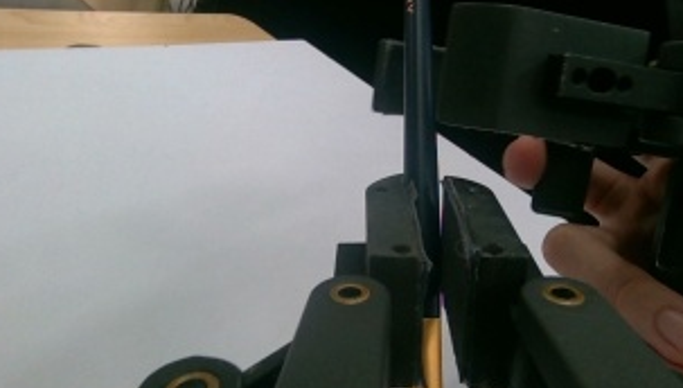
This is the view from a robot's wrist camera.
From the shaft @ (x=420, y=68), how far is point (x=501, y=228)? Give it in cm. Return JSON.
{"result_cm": 5.5}
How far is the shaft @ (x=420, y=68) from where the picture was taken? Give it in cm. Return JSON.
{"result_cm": 12.3}
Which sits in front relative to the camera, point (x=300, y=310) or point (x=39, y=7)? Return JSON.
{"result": "point (x=300, y=310)"}
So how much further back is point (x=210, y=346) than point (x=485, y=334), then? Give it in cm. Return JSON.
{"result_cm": 14.9}
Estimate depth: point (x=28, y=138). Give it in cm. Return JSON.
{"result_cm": 29.1}
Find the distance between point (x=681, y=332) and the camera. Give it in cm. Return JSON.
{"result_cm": 12.2}
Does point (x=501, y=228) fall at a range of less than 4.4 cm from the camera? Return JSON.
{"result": false}
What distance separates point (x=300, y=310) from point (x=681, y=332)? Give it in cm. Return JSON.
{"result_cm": 18.4}
